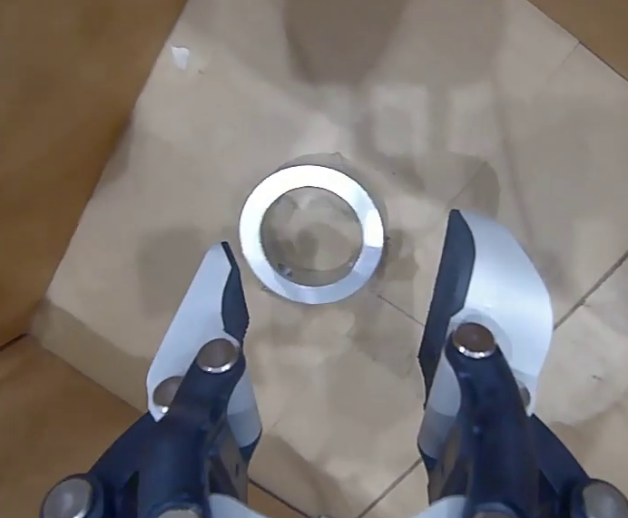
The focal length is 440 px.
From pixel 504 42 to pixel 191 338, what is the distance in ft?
0.427

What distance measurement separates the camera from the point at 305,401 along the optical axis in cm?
19.8

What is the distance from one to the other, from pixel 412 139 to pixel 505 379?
0.096 m

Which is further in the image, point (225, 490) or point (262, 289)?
point (262, 289)

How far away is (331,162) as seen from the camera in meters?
0.159

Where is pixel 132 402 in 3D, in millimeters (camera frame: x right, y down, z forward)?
(-81, 65, 213)

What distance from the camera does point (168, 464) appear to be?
0.236 feet

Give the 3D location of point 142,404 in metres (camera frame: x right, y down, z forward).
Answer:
(-0.077, 0.065, 0.213)

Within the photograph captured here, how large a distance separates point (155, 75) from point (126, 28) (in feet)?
0.083

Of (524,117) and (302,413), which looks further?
(302,413)

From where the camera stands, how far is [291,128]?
15.7cm

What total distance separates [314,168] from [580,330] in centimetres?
12.1

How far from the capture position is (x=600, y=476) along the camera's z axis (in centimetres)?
18.5

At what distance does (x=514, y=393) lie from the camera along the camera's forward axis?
0.078 m

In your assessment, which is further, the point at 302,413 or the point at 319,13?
the point at 302,413

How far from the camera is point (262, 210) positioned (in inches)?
6.45

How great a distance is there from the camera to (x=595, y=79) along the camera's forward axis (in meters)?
0.132
